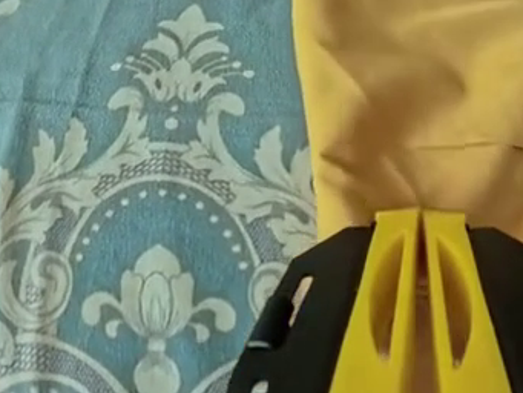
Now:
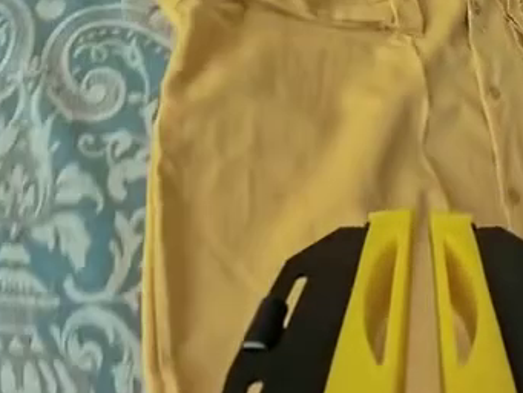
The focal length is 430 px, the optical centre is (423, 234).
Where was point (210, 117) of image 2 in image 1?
out of view
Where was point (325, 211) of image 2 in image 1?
out of view
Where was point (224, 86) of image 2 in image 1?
out of view
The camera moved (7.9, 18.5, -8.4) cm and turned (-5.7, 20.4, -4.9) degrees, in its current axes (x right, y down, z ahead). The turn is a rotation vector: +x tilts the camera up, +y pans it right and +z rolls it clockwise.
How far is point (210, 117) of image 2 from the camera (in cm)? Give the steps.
Same point in image 1: out of view, so can't triangulate
Estimated depth ≈ 24.5 cm
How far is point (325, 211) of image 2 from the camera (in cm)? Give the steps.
Same point in image 1: out of view, so can't triangulate
Estimated depth ≈ 28.3 cm
